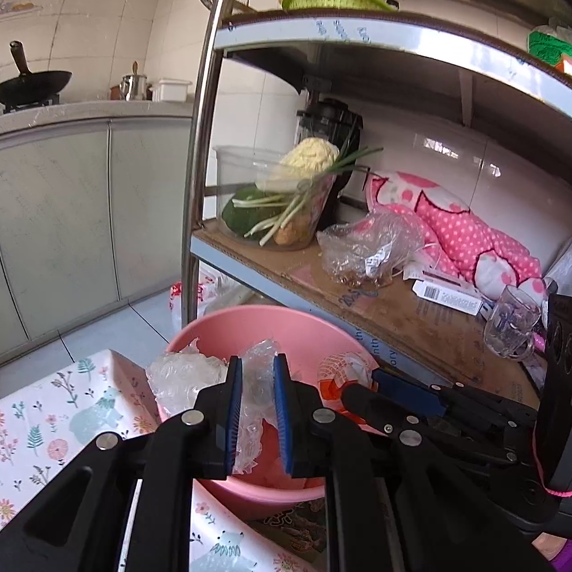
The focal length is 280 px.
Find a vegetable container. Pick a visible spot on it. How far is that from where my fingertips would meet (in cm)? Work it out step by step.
Where the fingertips would meet: pixel (258, 367), depth ≈ 13.1 cm
Vegetable container: pixel (269, 203), depth ≈ 43.5 cm
Forward = object depth - fingertip depth = 43.5 - 13.1 = 30.4 cm
Right of the fingertips ≈ 1.6 cm
Down from the fingertips ≈ -18.1 cm
Total distance = sqrt(forward^2 + right^2 + down^2) = sqrt(30.4^2 + 1.6^2 + (-18.1)^2) = 35.4 cm
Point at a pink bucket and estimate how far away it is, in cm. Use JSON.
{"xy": [307, 338], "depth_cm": 34.2}
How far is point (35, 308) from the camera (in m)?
0.705
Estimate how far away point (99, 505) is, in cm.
4.1
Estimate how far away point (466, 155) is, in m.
0.451
